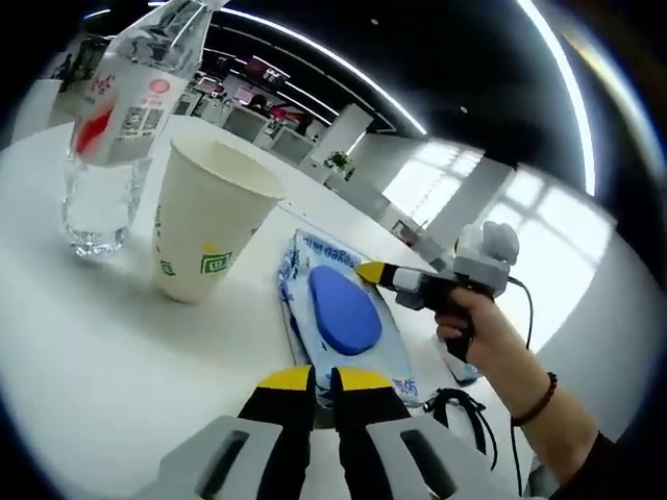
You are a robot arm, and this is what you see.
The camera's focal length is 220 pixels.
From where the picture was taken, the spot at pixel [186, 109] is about 221.5 centimetres away.
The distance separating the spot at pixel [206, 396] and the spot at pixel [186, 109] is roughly 387.2 centimetres.
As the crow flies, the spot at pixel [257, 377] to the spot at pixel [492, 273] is 20.6 centimetres.
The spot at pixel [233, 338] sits 12.1 centimetres from the camera.
